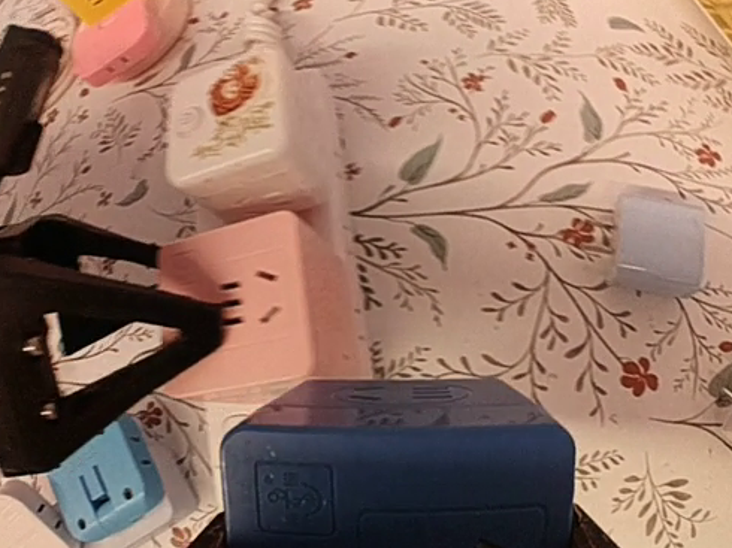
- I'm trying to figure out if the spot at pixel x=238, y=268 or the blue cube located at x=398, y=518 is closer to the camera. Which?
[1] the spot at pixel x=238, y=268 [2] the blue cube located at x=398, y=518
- [2]
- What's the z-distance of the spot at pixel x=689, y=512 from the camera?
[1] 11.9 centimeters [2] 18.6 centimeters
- [2]
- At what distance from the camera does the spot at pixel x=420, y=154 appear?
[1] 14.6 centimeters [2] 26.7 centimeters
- [2]
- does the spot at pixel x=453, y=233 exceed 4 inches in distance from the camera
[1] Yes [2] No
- [1]
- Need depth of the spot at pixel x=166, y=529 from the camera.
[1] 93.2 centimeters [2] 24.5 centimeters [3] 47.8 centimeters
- [2]
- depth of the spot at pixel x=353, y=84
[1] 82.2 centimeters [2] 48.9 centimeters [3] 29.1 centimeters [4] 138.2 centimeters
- [3]
